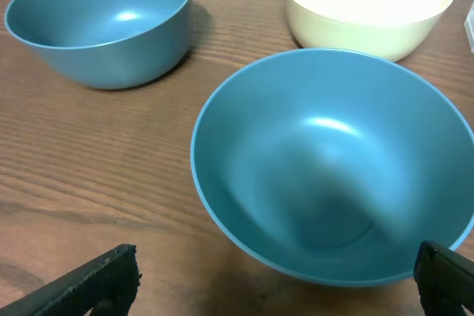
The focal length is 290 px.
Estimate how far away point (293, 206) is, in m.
0.211
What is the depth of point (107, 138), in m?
0.255
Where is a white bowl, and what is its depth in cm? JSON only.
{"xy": [379, 23], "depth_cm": 23.9}
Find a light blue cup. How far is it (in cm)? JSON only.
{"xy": [130, 24], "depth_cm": 34.7}
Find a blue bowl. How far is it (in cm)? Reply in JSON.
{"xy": [337, 164], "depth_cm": 23.1}
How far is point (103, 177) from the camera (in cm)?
23.3
